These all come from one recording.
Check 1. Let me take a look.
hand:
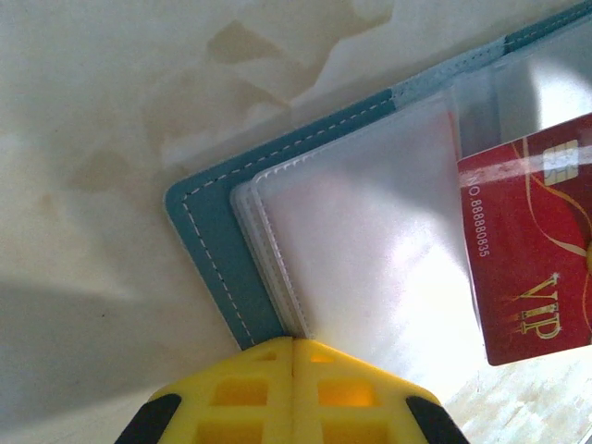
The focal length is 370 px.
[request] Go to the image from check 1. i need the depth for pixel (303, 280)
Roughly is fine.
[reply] Approx. 84mm.
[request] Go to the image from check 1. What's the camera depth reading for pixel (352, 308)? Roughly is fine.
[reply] Approx. 93mm.
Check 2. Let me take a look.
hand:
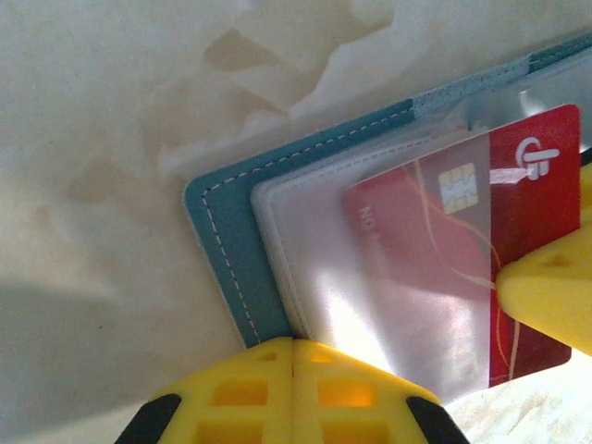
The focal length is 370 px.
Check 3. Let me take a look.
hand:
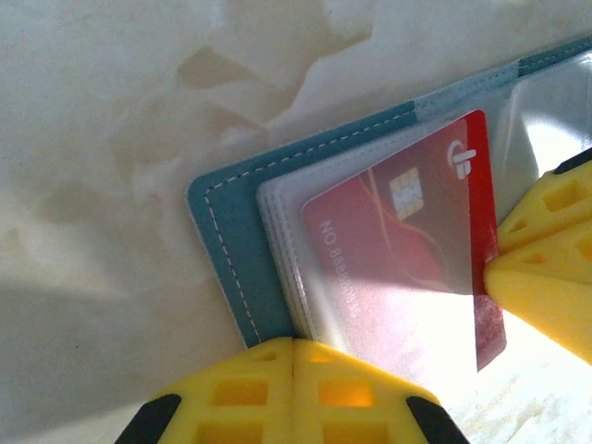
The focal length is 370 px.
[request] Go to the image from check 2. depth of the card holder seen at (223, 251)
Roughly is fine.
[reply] Approx. 80mm.
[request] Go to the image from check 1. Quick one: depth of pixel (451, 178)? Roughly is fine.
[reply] Approx. 95mm.
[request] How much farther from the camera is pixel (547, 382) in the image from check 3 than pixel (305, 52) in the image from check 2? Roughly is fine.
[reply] 88mm.
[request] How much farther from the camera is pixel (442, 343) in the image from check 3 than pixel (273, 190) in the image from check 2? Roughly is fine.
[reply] 36mm.
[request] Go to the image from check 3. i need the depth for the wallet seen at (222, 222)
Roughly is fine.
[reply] Approx. 79mm.
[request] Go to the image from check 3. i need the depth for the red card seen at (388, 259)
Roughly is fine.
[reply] Approx. 89mm.
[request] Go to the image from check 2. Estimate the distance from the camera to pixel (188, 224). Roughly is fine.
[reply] Approx. 77mm.
